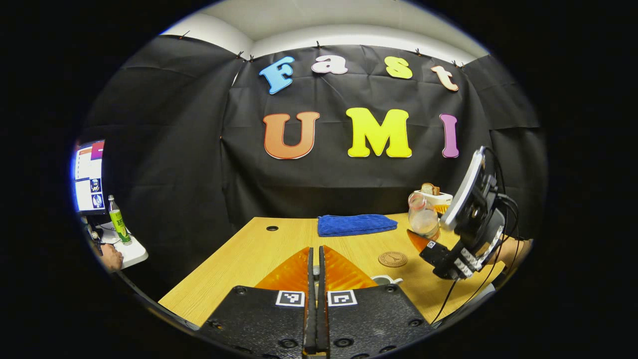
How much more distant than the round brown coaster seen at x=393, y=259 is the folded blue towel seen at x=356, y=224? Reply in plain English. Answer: Compared with the round brown coaster seen at x=393, y=259, the folded blue towel seen at x=356, y=224 is farther from the lens by 22.8 cm.
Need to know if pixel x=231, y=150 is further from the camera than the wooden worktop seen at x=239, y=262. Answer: Yes
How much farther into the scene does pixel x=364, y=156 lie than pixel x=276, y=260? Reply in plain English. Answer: Pixel x=364, y=156 sits deeper in the scene than pixel x=276, y=260, by 35.2 cm.
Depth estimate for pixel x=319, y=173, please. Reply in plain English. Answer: Pixel x=319, y=173 has a depth from the camera of 77.6 cm.
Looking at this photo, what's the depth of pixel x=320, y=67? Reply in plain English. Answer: In camera coordinates, pixel x=320, y=67 has a depth of 77.1 cm.
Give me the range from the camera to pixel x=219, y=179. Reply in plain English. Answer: By my estimate, pixel x=219, y=179 is 77.4 cm from the camera.
